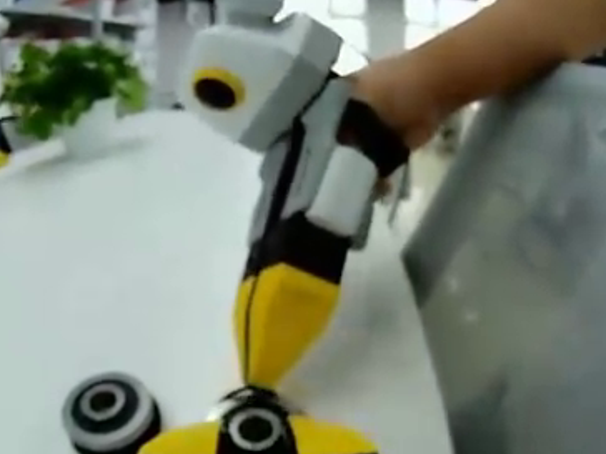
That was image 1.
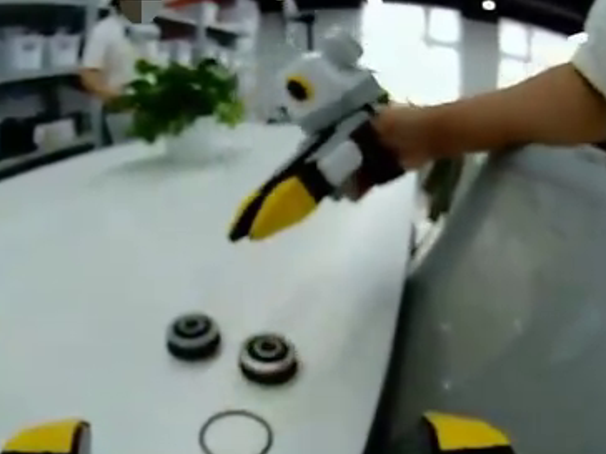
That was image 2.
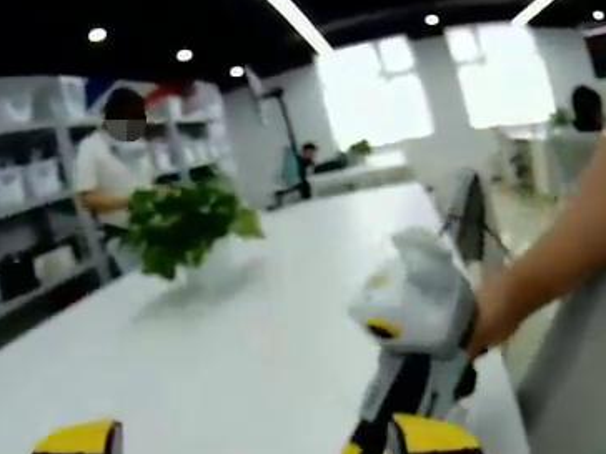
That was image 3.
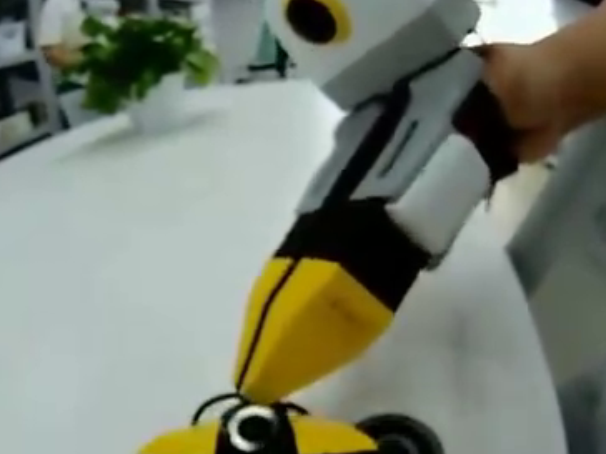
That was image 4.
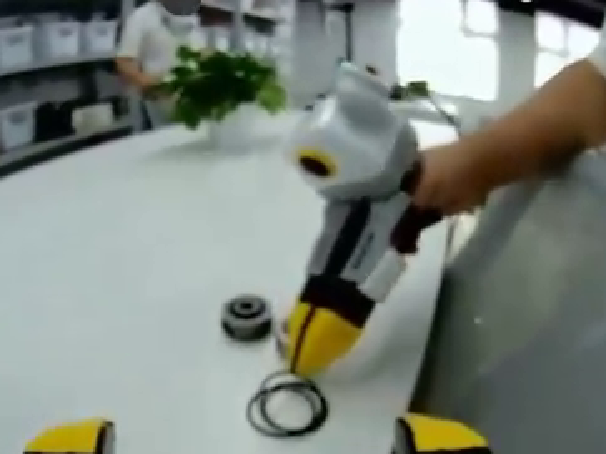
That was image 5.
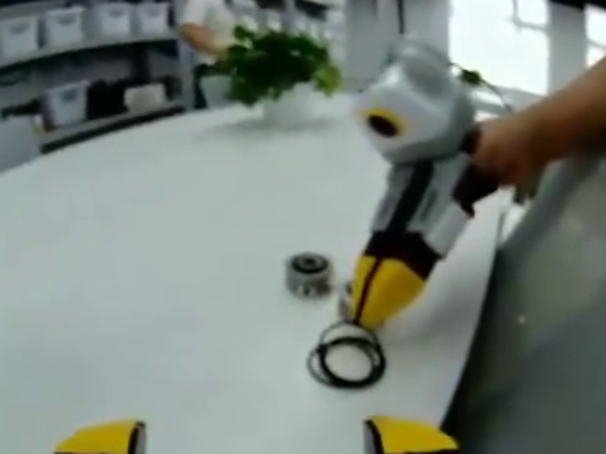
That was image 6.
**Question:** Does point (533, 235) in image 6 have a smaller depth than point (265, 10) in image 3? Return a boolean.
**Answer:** True

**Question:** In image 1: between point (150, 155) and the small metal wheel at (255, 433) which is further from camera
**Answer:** point (150, 155)

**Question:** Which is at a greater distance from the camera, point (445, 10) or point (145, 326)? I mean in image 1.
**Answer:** point (445, 10)

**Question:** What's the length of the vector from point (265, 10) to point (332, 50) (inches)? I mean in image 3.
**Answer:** 51

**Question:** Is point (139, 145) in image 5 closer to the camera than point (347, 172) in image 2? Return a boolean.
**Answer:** False

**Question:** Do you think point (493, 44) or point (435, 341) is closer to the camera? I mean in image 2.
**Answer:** point (435, 341)

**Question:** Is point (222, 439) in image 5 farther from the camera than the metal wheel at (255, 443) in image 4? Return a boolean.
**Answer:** True

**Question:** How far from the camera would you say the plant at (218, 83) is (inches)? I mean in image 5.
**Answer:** 33

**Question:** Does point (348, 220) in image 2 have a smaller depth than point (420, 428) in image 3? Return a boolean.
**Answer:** False

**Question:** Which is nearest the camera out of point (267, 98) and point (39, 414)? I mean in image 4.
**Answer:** point (39, 414)

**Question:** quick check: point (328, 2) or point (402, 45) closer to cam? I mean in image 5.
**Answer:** point (328, 2)

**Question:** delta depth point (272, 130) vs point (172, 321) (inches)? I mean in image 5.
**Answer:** 38

